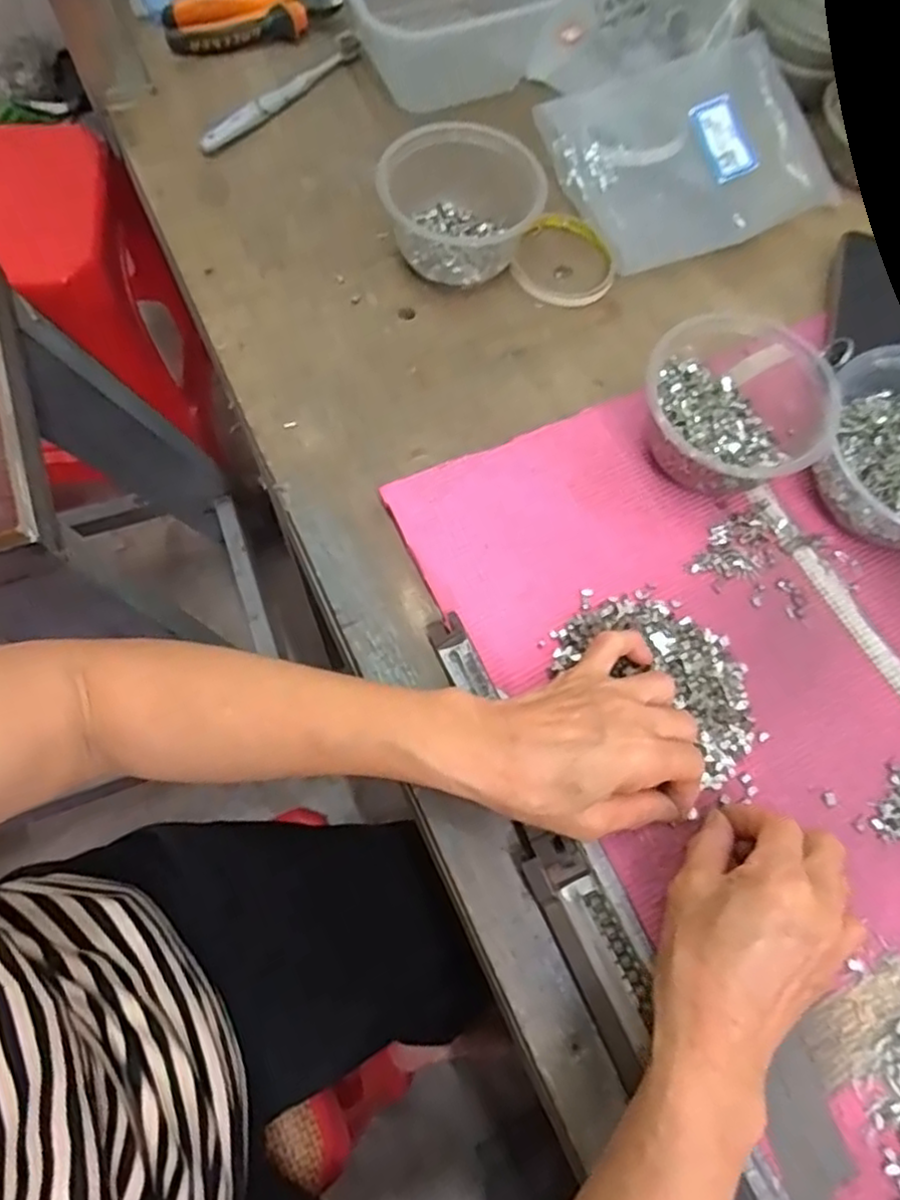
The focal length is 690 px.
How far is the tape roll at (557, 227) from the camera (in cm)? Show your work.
Endpoints: (510, 264), (614, 264)
Real span ≈ 8.0 cm
Span in pixels = 614 − 510 = 104 px
Distance from the camera = focal length × real span ÷ span in pixels = 690 × 8.0 ÷ 104 = 53.1 cm
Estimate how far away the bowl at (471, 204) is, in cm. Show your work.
Endpoints: (376, 192), (548, 192)
Real span ≈ 12.5 cm
Span in pixels = 548 − 376 = 172 px
Distance from the camera = focal length × real span ÷ span in pixels = 690 × 12.5 ÷ 172 = 50.1 cm
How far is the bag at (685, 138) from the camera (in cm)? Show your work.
Endpoints: (568, 198), (805, 117)
Real span ≈ 20.1 cm
Span in pixels = √((805 − 568)² + (198 − 117)²) = 250 px
Distance from the camera = focal length × real span ÷ span in pixels = 690 × 20.1 ÷ 250 = 55.5 cm
